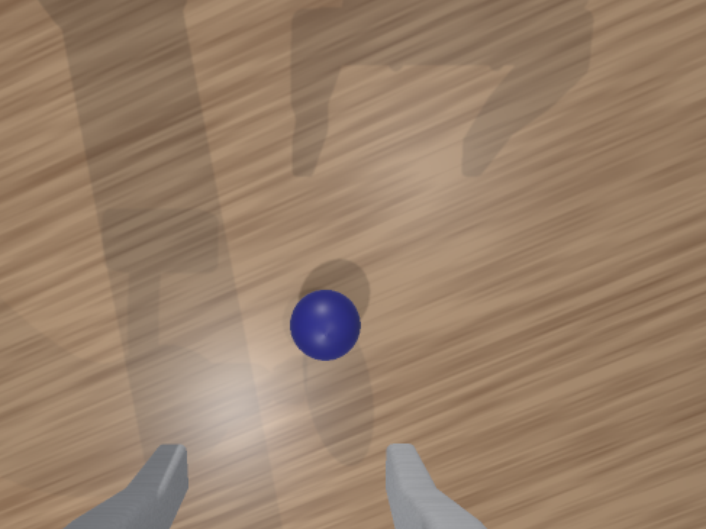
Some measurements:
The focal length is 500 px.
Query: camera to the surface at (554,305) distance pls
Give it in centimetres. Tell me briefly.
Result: Approximately 30.7 cm.
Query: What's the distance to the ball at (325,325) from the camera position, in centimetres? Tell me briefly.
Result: Estimated at 25.8 cm.
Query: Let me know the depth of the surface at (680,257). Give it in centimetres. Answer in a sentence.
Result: Its depth is about 30.9 cm.
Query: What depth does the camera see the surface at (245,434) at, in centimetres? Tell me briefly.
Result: Somewhere near 30.4 cm.
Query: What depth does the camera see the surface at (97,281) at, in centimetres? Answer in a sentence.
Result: The depth is 28.5 cm.
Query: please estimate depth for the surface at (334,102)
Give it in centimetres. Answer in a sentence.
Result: The camera is 28.3 cm from the surface at (334,102).
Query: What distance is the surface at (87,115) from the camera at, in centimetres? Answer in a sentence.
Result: I'd estimate 27.4 cm.
